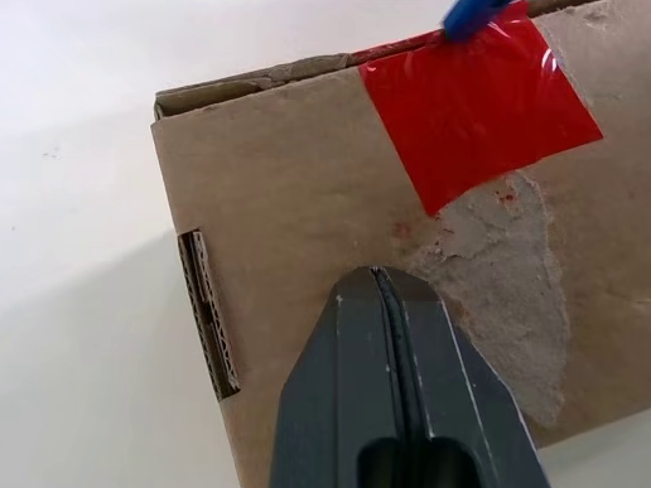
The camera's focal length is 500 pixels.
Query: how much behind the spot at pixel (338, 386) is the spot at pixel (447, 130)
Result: 4.8 centimeters.
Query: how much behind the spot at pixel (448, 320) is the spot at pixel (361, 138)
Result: 3.6 centimeters.
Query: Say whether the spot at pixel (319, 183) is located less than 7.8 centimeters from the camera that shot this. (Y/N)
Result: N.
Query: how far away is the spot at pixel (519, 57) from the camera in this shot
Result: 11.6 centimeters.
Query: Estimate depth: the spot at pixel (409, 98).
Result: 11.3 centimeters.
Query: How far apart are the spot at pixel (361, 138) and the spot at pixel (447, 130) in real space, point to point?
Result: 2.0 centimeters.
